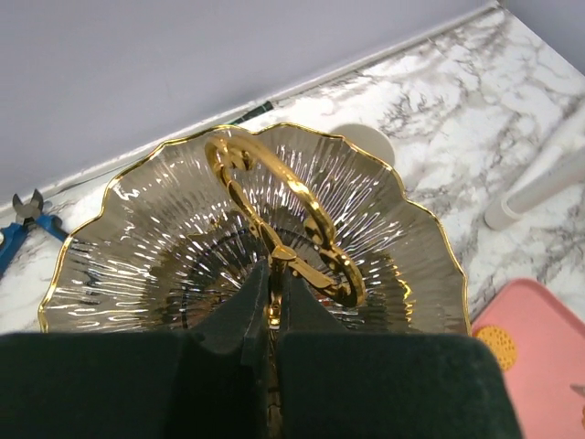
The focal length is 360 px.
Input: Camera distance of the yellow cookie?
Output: 0.394 meters, roughly.
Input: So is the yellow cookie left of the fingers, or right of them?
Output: Confirmed: right.
